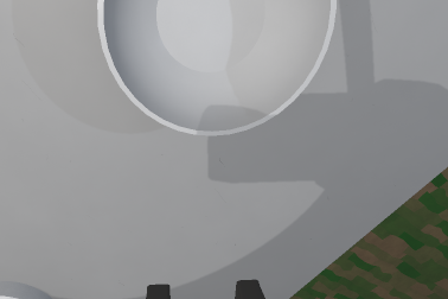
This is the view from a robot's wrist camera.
the bowl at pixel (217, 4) sideways distance from gripper	Right: 20 mm
fingertip-to-spot at pixel (424, 133) distance	234 mm
Euclidean distance to the spot at pixel (434, 107) from fingertips	233 mm
fingertips to the spot at pixel (176, 12)	164 mm
remaining end effector advance to the bowl	146 mm
